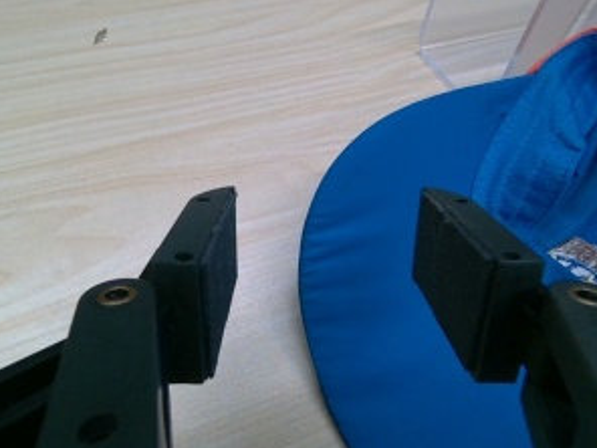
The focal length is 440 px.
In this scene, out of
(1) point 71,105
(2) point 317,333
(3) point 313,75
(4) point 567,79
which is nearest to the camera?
(2) point 317,333

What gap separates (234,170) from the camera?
0.195 meters

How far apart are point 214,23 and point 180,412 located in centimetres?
21.9

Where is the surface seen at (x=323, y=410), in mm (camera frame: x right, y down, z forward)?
(8, 59, 139)

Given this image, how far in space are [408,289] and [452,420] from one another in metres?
0.043

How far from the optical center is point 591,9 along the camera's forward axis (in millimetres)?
184

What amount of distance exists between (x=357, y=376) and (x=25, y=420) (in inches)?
3.95

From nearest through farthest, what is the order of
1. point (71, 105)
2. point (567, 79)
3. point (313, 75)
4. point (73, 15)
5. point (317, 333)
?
point (317, 333), point (567, 79), point (71, 105), point (313, 75), point (73, 15)

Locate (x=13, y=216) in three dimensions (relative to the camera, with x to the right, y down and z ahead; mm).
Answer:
(-114, -3, 174)

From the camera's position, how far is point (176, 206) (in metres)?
0.182

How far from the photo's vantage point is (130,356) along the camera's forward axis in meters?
0.059

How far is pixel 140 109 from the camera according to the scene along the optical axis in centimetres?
21.4

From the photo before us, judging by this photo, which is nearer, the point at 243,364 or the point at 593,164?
the point at 243,364

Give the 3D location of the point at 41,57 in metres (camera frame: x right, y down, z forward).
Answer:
(-0.138, -0.090, 0.234)

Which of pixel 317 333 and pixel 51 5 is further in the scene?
pixel 51 5

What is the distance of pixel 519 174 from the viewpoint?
0.540 feet

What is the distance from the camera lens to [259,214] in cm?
18.2

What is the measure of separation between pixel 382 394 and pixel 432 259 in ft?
0.197

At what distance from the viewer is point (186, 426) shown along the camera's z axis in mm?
134

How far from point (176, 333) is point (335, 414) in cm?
7.6

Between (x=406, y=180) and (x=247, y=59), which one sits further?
(x=247, y=59)

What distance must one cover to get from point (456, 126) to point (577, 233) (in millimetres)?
70

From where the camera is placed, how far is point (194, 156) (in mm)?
199
